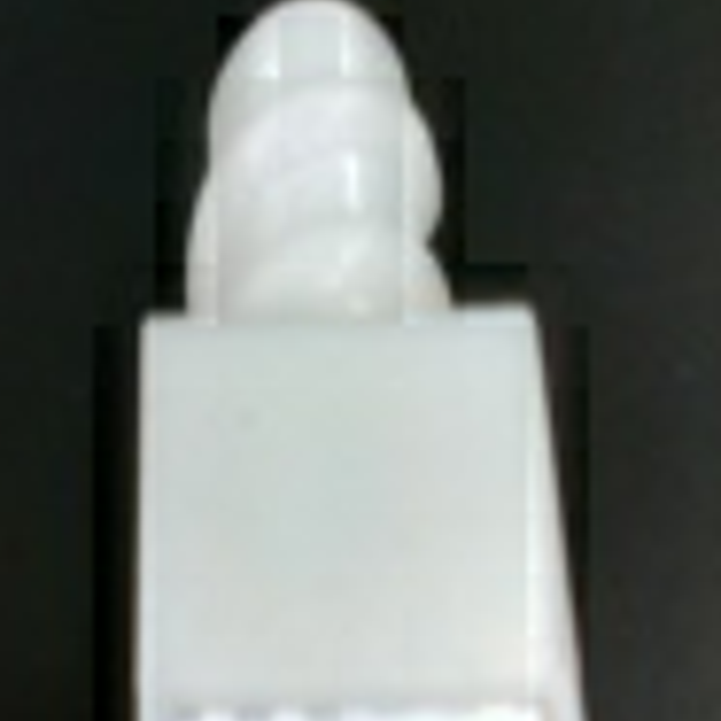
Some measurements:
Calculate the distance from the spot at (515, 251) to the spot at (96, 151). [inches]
Around 1.8 inches.
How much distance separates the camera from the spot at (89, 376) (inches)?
Looks like 4.9 inches.
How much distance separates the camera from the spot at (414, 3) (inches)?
Depth: 5.9 inches.
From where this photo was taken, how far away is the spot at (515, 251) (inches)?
Approximately 5.4 inches.
